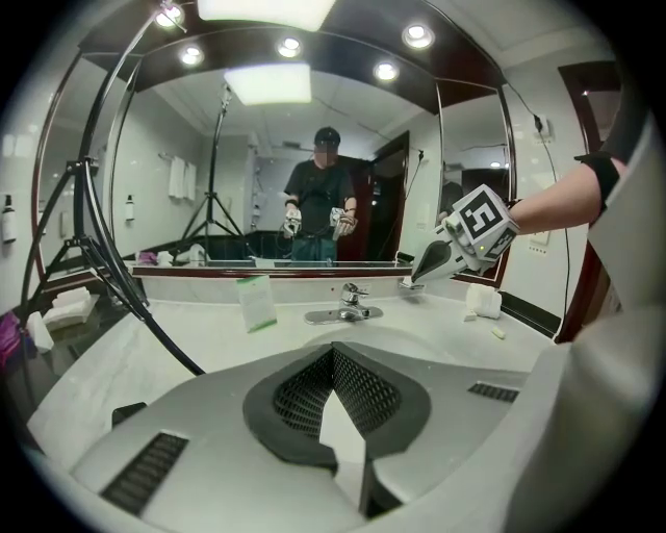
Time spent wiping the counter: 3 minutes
Can you tell how far the point at x=361, y=158 is from the camera in feet? Roughly is fine.
=> It's about 6 ft away.
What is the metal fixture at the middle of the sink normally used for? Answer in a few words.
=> Running water for washing
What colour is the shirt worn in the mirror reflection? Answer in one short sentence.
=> The shirt is black.
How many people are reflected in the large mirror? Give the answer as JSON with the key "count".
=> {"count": 1}
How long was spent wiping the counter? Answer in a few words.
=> 3 minutes
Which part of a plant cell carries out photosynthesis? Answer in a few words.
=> The chloroplast
